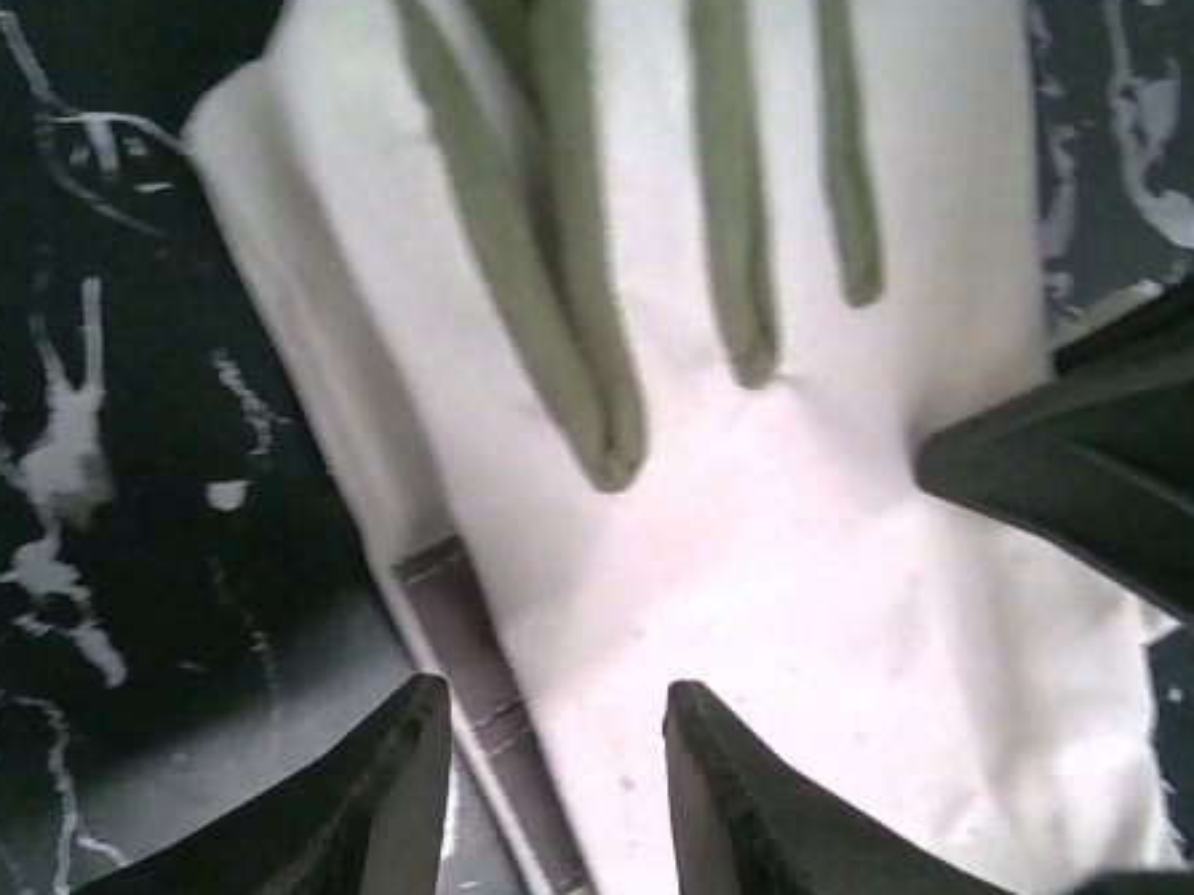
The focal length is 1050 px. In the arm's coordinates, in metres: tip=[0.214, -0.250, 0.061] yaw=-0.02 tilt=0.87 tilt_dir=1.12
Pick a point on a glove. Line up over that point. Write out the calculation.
Glove: at (645, 386)
Where the gripper would land: (450, 650)
Error right in the picture ≈ 0.031 m
Error up in the picture ≈ 0.047 m
Picture right, in the arm's axes = (cos(yaw), sin(yaw)) = (cos(-0.02), sin(-0.02)) = (1.000, -0.020)
Picture up, in the arm's axes = (-sin(yaw), cos(yaw)) = (0.020, 1.000)
Move = error right · picture right + error up · picture up = 0.031 · (1.000, -0.020) + 0.047 · (0.020, 1.000) = (0.032, 0.046) m
Target = tip + move = (0.214, -0.250) + (0.032, 0.046) = (0.246, -0.204) m
Distance to move = √(0.032² + 0.046²) = 0.056 m
Lined up already (within 0.02 m)? 0.056 ≥ 0.02, so no
